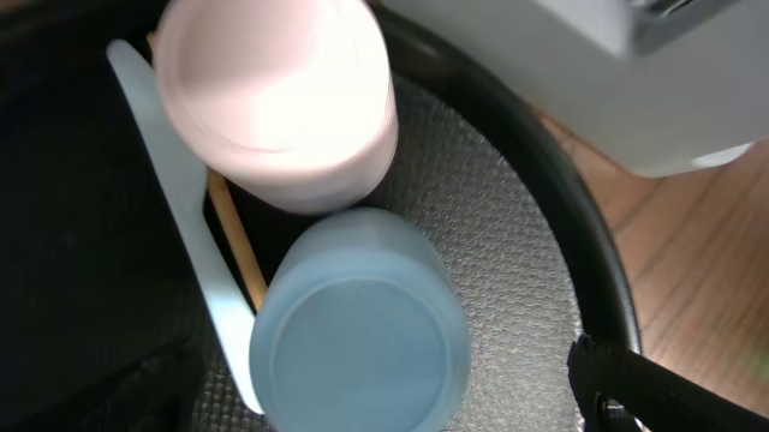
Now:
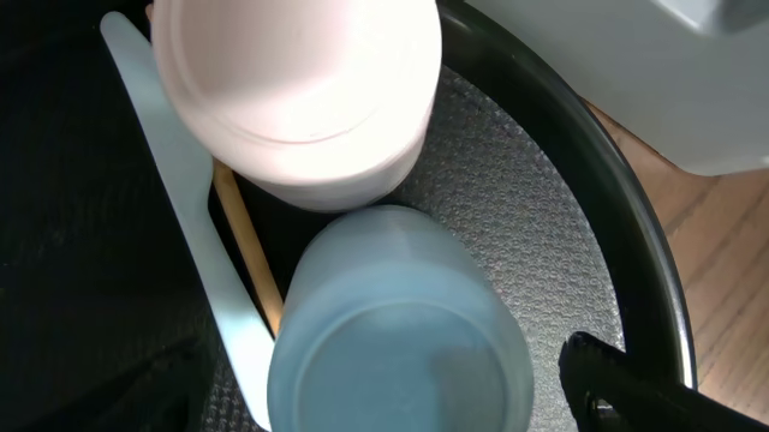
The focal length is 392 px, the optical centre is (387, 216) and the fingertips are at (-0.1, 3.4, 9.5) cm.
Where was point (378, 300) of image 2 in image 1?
[342, 276]
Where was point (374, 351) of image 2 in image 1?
[338, 316]
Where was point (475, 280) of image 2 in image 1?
[424, 263]
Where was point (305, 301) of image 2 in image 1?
[284, 277]
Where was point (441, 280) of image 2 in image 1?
[395, 262]
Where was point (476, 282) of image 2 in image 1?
[424, 265]
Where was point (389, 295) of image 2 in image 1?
[351, 273]
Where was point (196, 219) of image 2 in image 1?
[192, 221]
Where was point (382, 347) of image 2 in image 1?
[345, 313]
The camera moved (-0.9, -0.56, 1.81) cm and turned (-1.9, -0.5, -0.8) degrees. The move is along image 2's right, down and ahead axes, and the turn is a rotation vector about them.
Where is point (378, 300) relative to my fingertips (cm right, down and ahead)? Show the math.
Same point in image 1: (342, 276)
Lens distortion: small
With the camera's turn undone = (342, 276) rotated by (1.9, 0.5, 0.8) degrees = (345, 262)
Shift in y = 262 − 300 = -38 px
Pixels from centre = 262 − 216 = 46 px
Depth = (focal length × move down − pixels from centre × move ahead) / shift = (392 × (-0.56) − 46 × 1.81) / (-38) = (-219.52 − 83.26) / (-38) = -302.78 / (-38) = 8.0 cm
Right of the camera = (x − centre x) × depth / focal length = (378 − 387) × 8.0 / 392 = -0.2 cm
Down from the camera = (y − centre y) × depth / focal length = (300 − 216) × 8.0 / 392 = 1.7 cm
Offset = (right, down, depth) − fingertips = (-0.2, 1.7, 8.0) − (-0.1, 3.4, 9.5) = (-0.1, -1.7, -1.5) cm
Between the fingers? no
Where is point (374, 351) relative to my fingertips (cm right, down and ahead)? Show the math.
Same point in image 1: (338, 316)
Lens distortion: small
With the camera's turn undone = (338, 316) rotated by (1.9, 0.5, 0.8) degrees = (341, 302)
Shift in y = 302 − 351 = -49 px
Pixels from centre = 302 − 216 = 86 px
Depth = (focal length × move down − pixels from centre × move ahead) / shift = (392 × (-0.56) − 86 × 1.81) / (-49) = (-219.52 − 155.66) / (-49) = -375.18 / (-49) = 7.7 cm
Right of the camera = (x − centre x) × depth / focal length = (374 − 387) × 7.7 / 392 = -0.3 cm
Down from the camera = (y − centre y) × depth / focal length = (351 − 216) × 7.7 / 392 = 2.7 cm
Offset = (right, down, depth) − fingertips = (-0.3, 2.7, 7.7) − (-0.1, 3.4, 9.5) = (-0.2, -0.7, -1.8) cm
Between the fingers? maybe
